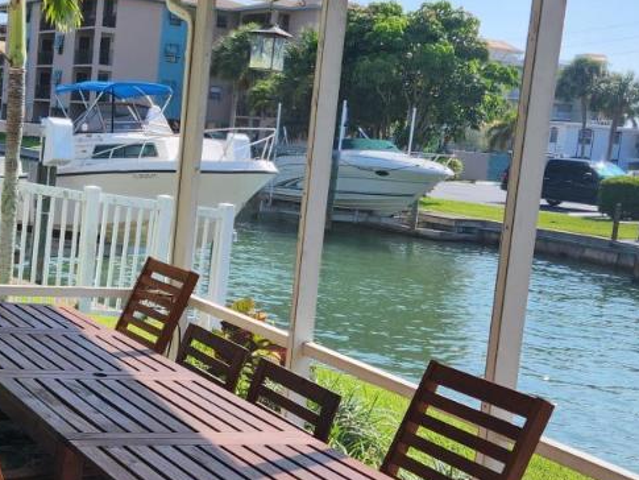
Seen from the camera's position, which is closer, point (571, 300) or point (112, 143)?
point (571, 300)

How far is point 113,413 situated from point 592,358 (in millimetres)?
2001

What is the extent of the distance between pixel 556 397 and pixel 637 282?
0.54 meters

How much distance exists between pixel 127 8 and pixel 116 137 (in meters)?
3.53

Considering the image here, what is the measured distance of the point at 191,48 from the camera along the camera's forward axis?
6.27 m

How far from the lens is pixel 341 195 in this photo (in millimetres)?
5198

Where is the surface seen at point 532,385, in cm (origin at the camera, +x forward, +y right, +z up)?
(420, 80, -56)

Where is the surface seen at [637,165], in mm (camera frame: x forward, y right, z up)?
(3918, 1094, 262)

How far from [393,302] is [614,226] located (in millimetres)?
1612

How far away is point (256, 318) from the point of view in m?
5.66

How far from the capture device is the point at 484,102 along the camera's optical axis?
15.9ft

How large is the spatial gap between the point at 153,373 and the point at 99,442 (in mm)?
983

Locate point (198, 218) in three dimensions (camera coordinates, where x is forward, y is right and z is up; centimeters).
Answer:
(639, -75, 13)

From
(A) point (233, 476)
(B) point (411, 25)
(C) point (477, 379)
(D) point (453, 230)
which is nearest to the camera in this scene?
(A) point (233, 476)

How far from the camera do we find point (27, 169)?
12899 mm

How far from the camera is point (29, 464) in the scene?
3.41 m

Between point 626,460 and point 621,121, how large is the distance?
1.19m

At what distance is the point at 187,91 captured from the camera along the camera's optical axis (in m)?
6.27

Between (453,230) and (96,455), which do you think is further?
(453,230)

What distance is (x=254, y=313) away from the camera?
6145mm

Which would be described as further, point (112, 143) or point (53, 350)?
point (112, 143)

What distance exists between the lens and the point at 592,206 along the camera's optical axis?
4.03 meters

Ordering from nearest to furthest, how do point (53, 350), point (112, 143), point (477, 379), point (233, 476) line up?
point (233, 476) → point (477, 379) → point (53, 350) → point (112, 143)
